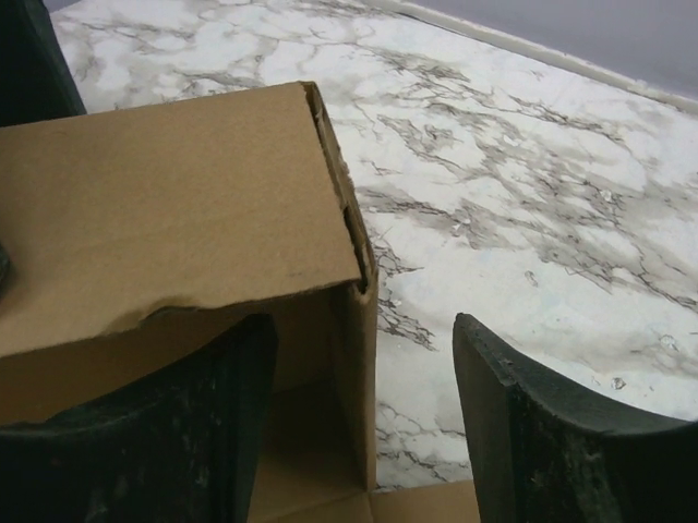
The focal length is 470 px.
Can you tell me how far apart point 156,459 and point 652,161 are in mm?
405

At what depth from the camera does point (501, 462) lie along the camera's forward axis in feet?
0.299

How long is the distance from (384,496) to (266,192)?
183 mm

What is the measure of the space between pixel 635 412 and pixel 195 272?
0.248ft

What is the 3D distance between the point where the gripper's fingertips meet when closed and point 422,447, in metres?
0.118

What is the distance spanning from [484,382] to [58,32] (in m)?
0.584

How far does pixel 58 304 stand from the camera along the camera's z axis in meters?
0.080

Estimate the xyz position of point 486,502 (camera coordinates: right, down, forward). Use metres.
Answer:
(0.031, 0.055, 0.104)

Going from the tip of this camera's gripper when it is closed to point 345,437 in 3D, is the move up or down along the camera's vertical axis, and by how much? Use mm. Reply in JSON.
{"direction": "down", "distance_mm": 69}

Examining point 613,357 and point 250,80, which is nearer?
point 613,357

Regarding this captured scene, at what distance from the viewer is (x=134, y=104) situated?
1.396ft

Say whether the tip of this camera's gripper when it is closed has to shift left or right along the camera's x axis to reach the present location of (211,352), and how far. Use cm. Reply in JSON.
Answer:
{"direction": "left", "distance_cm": 3.6}

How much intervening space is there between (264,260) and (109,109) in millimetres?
410

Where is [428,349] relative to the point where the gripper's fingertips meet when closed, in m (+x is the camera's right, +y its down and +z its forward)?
(0.041, 0.030, 0.119)

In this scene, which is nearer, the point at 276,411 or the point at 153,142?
the point at 153,142

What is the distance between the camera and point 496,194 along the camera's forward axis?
34.1 centimetres

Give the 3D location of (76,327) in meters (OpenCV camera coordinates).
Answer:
(-0.043, 0.011, 0.078)

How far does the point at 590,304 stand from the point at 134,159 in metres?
0.269

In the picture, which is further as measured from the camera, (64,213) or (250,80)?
(250,80)

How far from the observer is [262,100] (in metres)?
0.110

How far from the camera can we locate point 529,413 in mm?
73

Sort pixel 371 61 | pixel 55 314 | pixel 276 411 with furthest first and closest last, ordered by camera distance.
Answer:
pixel 371 61, pixel 276 411, pixel 55 314

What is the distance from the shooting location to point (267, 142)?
10.2 cm

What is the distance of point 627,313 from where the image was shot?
275mm

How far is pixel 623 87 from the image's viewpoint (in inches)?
16.77

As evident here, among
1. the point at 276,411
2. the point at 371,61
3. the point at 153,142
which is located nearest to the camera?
the point at 153,142

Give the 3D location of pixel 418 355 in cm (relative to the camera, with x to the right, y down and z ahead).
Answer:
(4.0, 5.3, 26.6)
